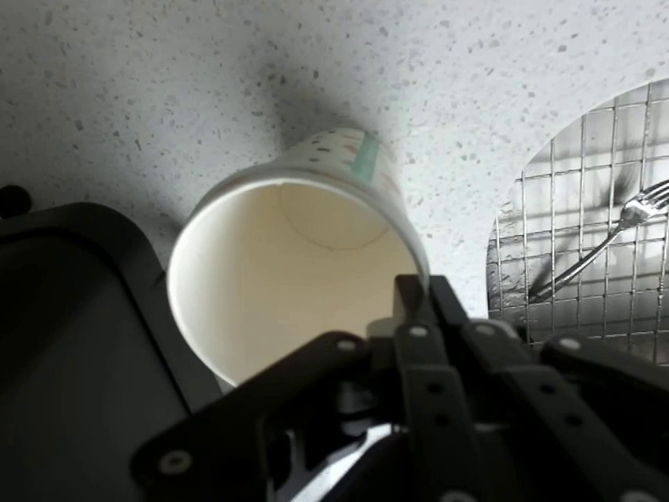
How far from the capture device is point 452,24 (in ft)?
0.779

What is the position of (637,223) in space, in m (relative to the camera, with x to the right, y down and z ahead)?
(0.290, -0.026, 0.494)

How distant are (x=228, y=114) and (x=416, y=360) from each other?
7.70 inches

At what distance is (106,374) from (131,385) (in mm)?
16

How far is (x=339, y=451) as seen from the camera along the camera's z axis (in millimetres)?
119

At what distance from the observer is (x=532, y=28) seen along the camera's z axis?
23.6 cm

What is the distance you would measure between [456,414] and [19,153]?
0.295 metres

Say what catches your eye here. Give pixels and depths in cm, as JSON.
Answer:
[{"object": "table", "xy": [155, 84], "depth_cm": 26.3}, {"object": "patterned cup", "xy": [288, 293], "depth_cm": 22.7}]

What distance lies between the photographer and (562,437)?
0.084 m

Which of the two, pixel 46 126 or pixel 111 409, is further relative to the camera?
pixel 46 126

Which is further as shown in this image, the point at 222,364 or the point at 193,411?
the point at 193,411

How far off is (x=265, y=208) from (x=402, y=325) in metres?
0.123

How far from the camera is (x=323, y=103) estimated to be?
26.0cm

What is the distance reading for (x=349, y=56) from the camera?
0.248 meters

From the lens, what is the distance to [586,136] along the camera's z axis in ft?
1.559

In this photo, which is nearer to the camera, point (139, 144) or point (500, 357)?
point (500, 357)

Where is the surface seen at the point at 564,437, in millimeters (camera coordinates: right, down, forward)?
(38, 30, 84)

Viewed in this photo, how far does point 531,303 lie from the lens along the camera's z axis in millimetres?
568
